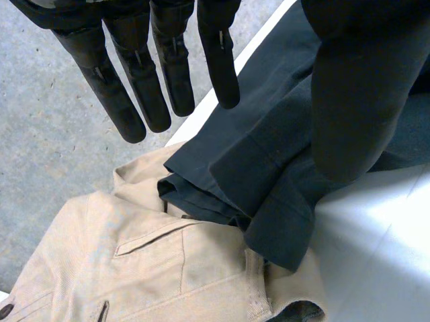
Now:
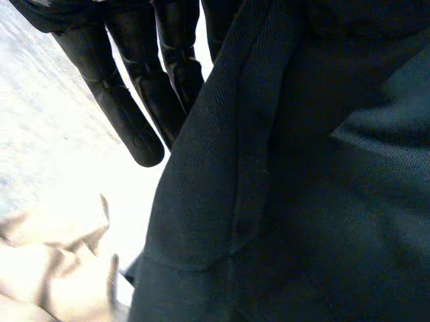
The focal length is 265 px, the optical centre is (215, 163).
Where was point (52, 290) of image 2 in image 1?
[171, 206]
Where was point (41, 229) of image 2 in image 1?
[149, 172]
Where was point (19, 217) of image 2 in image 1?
[130, 165]
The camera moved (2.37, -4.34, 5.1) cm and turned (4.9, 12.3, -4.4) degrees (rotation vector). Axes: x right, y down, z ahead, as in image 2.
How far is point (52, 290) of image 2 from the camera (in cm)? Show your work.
Same point in image 1: (171, 206)
Lens distortion: small
Without the rotation = (171, 206) rotated by (-4.9, -12.3, 4.4) degrees = (104, 227)
Shift in y = 227 - 290 = -63 px
Pixels from centre = 227 - 163 = 64 px
Depth = (focal length × move down - pixels from centre × move ahead) / shift = (265 × (-4.34) - 64 × 5.1) / (-63) = (-1150.1 - 326.4) / (-63) = -1476.5 / (-63) = 23.4 cm
